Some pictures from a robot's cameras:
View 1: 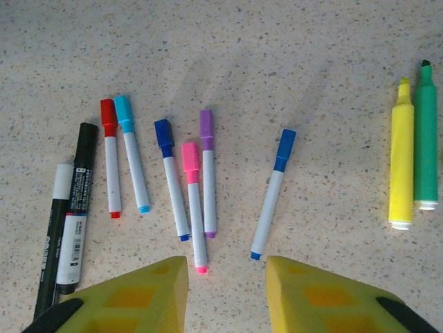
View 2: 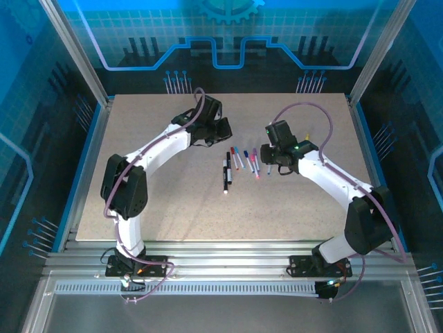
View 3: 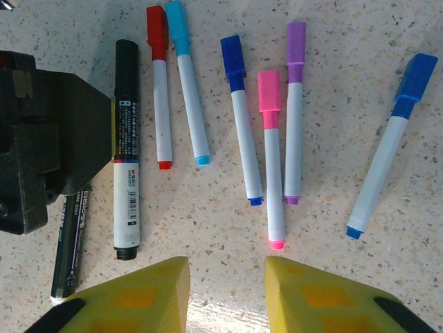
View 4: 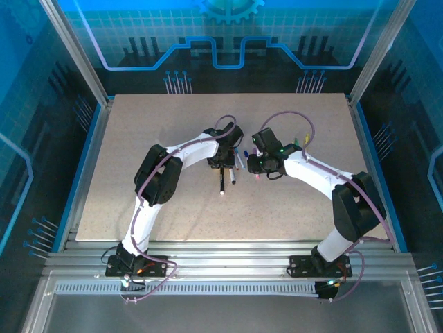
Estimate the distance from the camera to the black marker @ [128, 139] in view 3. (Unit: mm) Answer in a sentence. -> In camera coordinates, the black marker @ [128, 139] in view 3 has a depth of 177 mm.
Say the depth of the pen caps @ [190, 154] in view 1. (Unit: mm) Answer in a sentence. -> The camera sees the pen caps @ [190, 154] in view 1 at a depth of 229 mm.
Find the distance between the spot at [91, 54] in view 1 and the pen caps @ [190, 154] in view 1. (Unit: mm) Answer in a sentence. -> The direct distance between the spot at [91, 54] in view 1 and the pen caps @ [190, 154] in view 1 works out to 148 mm.
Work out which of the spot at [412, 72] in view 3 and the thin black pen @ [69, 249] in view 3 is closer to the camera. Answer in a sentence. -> In the comparison between the spot at [412, 72] in view 3 and the thin black pen @ [69, 249] in view 3, the closer to the camera is the spot at [412, 72] in view 3.
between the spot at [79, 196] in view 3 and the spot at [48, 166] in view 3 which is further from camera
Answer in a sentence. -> Seen from the camera, of the spot at [79, 196] in view 3 and the spot at [48, 166] in view 3 the further one is the spot at [79, 196] in view 3.
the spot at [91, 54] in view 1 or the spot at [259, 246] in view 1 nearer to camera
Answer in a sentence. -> Checking the spot at [91, 54] in view 1 against the spot at [259, 246] in view 1, the one with less depth is the spot at [259, 246] in view 1.
